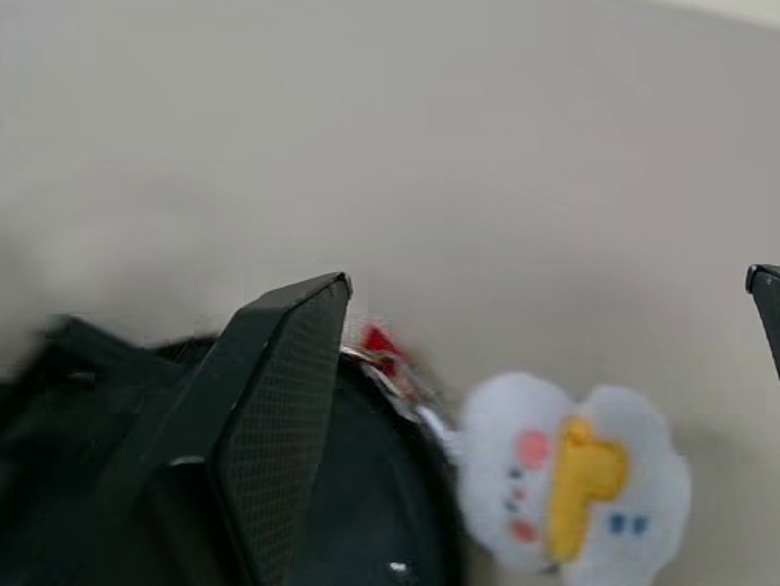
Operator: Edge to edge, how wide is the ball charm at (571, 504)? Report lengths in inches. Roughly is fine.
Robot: around 2 inches
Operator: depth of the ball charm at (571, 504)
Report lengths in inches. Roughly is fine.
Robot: around 6 inches
